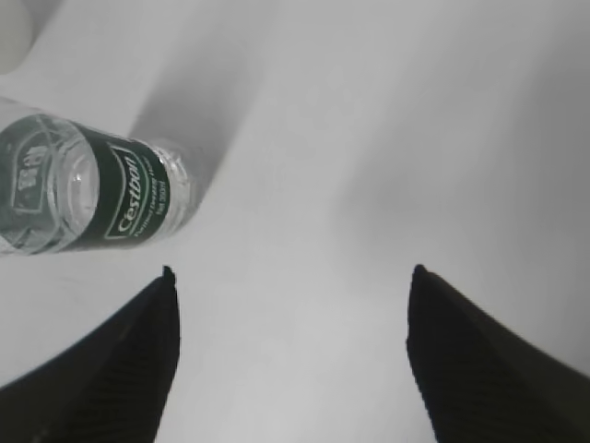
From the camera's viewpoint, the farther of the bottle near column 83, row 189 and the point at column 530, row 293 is the point at column 530, row 293.
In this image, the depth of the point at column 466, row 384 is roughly 3.4 in.
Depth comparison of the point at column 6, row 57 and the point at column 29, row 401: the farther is the point at column 6, row 57.
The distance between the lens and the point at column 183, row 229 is 10.9 in.
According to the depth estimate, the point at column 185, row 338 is 10.8 in from the camera.
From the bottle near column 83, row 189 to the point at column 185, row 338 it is 5.2 in.
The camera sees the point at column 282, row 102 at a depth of 10.4 in.
